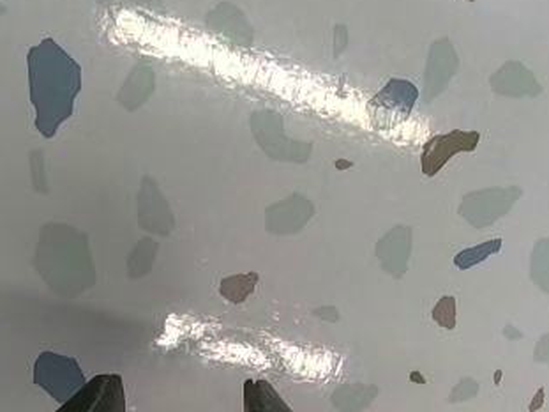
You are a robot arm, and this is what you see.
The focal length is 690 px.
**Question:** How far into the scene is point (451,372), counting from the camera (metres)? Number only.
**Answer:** 0.215

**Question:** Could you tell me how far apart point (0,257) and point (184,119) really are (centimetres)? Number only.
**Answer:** 5.6

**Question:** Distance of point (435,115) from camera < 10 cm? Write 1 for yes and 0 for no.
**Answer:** 0

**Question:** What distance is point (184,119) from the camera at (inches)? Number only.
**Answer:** 6.8

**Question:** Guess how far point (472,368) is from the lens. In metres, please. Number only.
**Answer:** 0.217

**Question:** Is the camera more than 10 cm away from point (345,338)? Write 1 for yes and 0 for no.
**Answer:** 1

